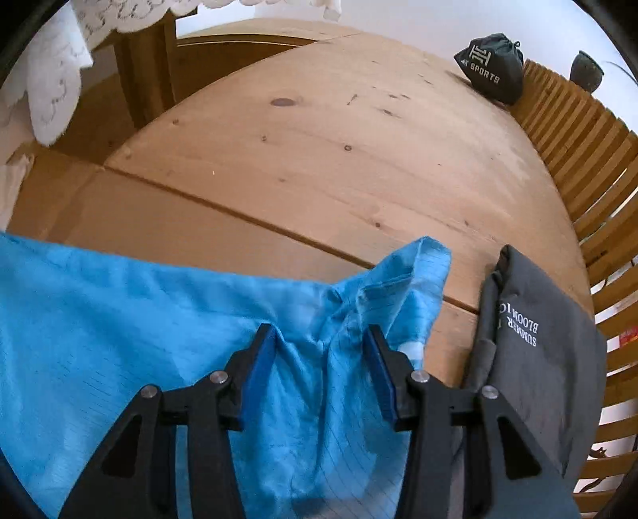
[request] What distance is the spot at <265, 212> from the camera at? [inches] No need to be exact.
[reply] About 6 inches
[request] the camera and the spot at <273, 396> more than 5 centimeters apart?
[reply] Yes
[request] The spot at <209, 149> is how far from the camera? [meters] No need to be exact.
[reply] About 0.19 meters
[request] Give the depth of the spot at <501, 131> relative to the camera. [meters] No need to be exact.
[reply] About 0.38 meters
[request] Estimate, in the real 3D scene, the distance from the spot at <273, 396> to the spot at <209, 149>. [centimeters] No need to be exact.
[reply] About 21 centimeters
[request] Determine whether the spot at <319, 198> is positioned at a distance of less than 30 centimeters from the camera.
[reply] Yes
